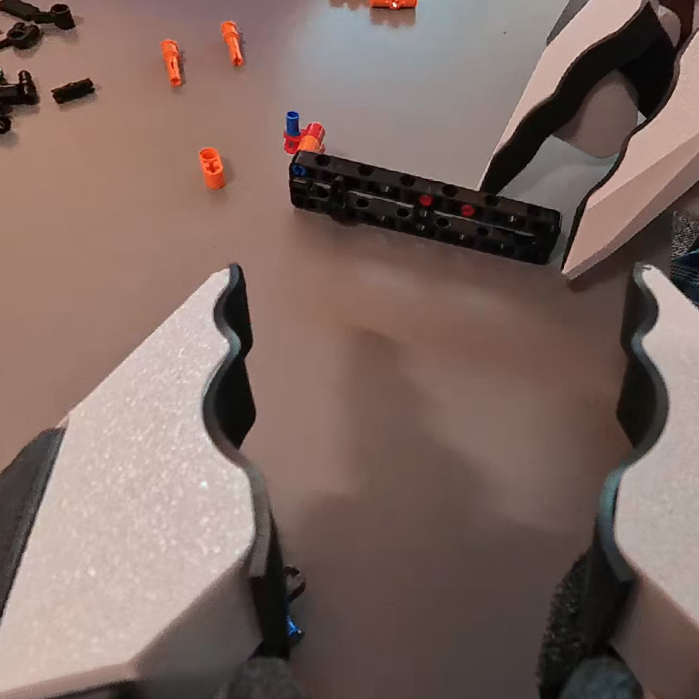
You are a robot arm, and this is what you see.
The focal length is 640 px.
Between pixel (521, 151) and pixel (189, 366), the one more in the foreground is pixel (189, 366).
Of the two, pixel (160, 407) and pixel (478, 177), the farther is pixel (478, 177).
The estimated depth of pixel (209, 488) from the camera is 3 inches.
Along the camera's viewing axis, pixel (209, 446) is 3 inches out.
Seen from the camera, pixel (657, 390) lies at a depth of 4 inches.
